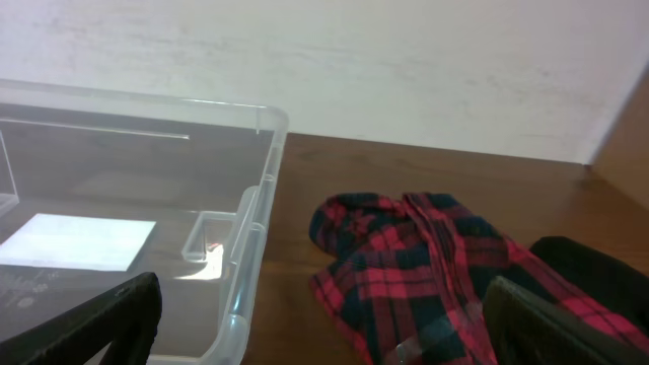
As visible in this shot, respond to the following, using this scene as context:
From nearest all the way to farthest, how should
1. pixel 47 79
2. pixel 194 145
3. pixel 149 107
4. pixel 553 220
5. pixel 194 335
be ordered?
pixel 194 335 < pixel 149 107 < pixel 194 145 < pixel 553 220 < pixel 47 79

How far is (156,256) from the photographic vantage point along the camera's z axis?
30.8 cm

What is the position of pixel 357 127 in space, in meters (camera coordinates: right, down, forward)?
(0.067, -0.100, 0.612)

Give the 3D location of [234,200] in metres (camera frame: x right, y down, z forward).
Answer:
(-0.101, 0.022, 0.382)

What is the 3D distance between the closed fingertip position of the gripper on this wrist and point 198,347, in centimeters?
19.3

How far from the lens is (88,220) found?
1.111 ft

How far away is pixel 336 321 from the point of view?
0.278 meters

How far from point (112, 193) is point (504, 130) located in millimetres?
639

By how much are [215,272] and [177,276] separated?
32mm

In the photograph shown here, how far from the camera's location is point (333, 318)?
282 mm

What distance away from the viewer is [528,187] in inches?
21.26

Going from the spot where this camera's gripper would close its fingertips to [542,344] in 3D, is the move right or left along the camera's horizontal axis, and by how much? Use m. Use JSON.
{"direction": "right", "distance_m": 0.049}

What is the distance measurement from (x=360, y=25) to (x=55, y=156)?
446 mm

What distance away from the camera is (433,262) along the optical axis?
277mm

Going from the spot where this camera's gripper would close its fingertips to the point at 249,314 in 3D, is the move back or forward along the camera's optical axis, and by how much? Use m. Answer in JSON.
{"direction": "forward", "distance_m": 0.034}

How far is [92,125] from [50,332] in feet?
1.044

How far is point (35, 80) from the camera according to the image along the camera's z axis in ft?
1.865

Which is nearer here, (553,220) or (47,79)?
(553,220)

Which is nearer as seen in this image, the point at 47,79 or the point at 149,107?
the point at 149,107

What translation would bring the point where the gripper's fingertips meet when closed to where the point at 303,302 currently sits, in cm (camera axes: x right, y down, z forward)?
(-1.6, 7.5, 20.3)

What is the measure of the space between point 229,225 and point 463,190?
356mm

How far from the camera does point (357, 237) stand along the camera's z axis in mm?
328

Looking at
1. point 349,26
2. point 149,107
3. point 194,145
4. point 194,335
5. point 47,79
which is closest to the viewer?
point 194,335

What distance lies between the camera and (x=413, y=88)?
576mm

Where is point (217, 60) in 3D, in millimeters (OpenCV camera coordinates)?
(-174, -202, 549)

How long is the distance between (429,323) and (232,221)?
225 millimetres

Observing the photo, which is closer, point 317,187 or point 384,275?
point 384,275
